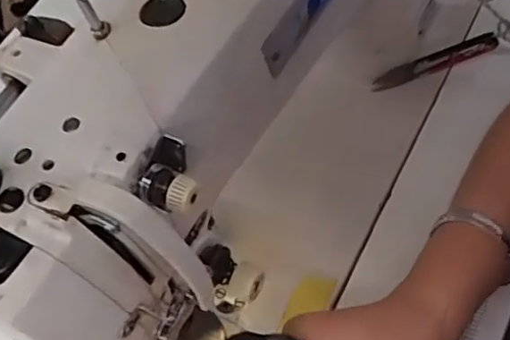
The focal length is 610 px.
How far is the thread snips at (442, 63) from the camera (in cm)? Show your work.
Opposite edges: (372, 86), (498, 38)
Real span ≈ 11.5 cm
Span in pixels = sqrt((498 - 372)^2 + (86 - 38)^2) = 135 px
Depth = focal length * real span / span in pixels = 610 * 11.5 / 135 = 52.0 cm
